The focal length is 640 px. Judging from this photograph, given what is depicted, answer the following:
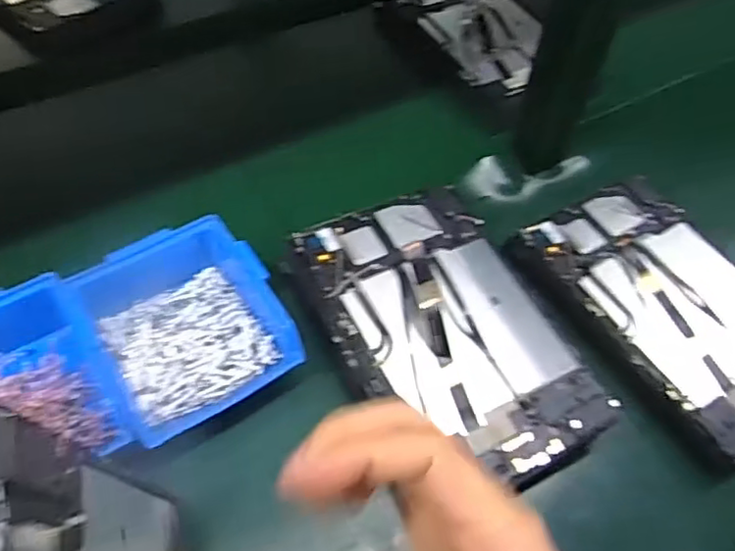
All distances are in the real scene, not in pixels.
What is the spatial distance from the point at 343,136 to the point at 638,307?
0.324 m

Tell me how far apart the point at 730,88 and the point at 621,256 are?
1.688 ft

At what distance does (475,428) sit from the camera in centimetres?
44.0

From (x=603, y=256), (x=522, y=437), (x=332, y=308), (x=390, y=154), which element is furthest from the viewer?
(x=390, y=154)

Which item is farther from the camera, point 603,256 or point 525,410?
point 603,256

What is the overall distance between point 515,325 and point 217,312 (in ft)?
0.758

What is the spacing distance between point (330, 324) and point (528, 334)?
0.491ft

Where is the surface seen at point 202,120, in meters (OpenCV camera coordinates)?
(-0.207, -0.195, 0.802)

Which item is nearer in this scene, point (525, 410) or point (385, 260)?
point (525, 410)

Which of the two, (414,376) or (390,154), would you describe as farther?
(390,154)

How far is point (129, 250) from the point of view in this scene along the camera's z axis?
46.1cm

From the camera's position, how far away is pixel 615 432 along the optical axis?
0.466m

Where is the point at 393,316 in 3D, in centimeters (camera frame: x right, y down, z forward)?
(2.0, 3.1, 48.0)

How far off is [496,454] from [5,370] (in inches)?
14.16

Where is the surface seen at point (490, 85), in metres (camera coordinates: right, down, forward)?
(0.129, -0.200, 0.672)

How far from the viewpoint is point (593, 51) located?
1.647 ft

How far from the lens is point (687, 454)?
0.465m

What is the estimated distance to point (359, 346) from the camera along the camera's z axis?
0.473 m

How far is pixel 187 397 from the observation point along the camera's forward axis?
466 mm

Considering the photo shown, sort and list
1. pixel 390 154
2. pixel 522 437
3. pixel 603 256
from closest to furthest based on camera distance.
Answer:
1. pixel 522 437
2. pixel 603 256
3. pixel 390 154

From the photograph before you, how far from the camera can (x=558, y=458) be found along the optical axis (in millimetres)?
427

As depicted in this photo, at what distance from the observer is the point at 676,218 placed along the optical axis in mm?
574

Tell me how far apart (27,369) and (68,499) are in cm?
29.0
